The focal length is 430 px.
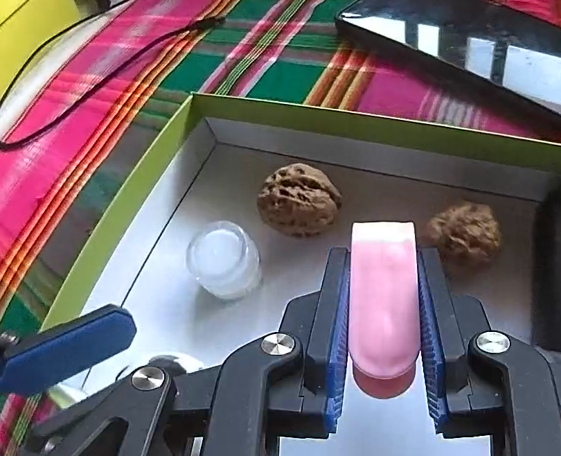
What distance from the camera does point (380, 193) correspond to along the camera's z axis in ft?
0.569

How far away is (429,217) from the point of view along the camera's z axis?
161 mm

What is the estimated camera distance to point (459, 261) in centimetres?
13.1

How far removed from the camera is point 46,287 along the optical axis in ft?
0.686

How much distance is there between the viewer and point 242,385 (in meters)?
0.076

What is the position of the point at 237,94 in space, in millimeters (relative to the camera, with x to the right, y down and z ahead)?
(-26, -75, 236)

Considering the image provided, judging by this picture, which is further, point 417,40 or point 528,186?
point 417,40

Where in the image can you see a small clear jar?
(223,257)

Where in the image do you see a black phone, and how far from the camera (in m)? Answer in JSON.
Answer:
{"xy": [474, 50], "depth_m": 0.191}

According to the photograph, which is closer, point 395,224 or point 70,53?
point 395,224

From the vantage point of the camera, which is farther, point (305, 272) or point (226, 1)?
point (226, 1)

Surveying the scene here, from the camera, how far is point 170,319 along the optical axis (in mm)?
174

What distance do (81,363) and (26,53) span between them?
1.231ft

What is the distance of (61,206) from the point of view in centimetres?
23.8

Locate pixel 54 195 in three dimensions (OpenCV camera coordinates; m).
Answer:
(-0.146, -0.014, 0.246)

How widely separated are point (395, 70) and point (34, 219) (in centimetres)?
23.6

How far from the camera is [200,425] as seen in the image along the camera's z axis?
0.078m

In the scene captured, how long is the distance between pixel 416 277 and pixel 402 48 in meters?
0.154

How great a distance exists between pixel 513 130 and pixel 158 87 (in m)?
0.221
